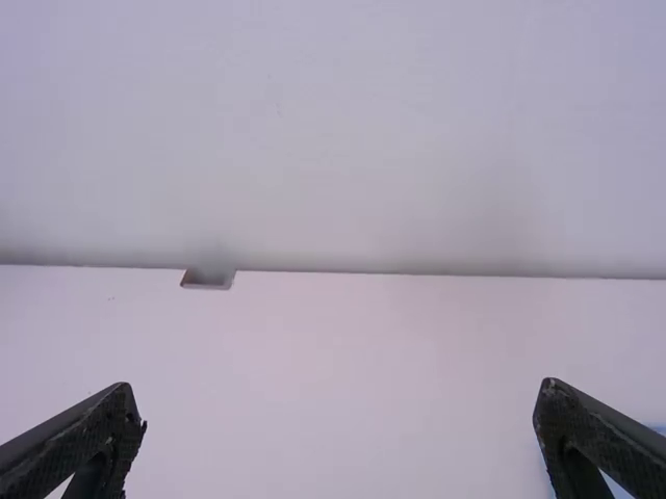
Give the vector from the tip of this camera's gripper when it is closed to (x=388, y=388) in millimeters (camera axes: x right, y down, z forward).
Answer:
(51, 92, 291)

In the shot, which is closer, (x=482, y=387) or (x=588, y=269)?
(x=482, y=387)

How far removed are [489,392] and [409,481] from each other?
0.365 feet

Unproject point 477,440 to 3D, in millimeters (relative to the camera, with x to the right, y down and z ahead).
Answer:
(122, 159, 346)

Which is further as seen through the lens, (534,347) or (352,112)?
(534,347)

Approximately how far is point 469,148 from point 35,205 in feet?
1.676

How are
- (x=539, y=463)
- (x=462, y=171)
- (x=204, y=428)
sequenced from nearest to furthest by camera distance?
1. (x=539, y=463)
2. (x=204, y=428)
3. (x=462, y=171)

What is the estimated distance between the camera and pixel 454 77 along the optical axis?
0.341 m

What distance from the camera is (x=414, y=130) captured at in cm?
37.9

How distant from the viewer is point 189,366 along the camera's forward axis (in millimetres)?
416

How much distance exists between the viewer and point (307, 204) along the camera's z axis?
454 millimetres

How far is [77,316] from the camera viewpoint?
47.3 centimetres

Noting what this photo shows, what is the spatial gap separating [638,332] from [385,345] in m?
0.256

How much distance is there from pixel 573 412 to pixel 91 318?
514mm

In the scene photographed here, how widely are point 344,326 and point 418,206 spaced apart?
0.152 metres

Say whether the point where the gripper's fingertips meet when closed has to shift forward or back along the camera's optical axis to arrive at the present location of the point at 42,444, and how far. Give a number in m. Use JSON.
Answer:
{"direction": "back", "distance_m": 0.029}

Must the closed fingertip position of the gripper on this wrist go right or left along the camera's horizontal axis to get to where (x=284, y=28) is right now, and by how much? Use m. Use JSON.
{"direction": "left", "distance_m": 0.041}

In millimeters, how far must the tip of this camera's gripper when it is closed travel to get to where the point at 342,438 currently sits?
289

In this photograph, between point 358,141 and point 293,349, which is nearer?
point 358,141

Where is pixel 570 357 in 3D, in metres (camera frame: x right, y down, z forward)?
(0.231, 0.100, 0.395)

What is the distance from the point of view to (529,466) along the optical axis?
1.077 ft

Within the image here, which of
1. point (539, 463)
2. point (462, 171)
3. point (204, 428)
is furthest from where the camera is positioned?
point (462, 171)

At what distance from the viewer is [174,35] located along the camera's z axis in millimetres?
342

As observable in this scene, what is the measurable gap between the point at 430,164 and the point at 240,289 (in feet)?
0.849

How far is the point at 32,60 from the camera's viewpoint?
0.371 m

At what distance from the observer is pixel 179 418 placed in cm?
37.7

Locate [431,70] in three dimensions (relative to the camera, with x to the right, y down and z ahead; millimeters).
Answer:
(81, -154, 339)
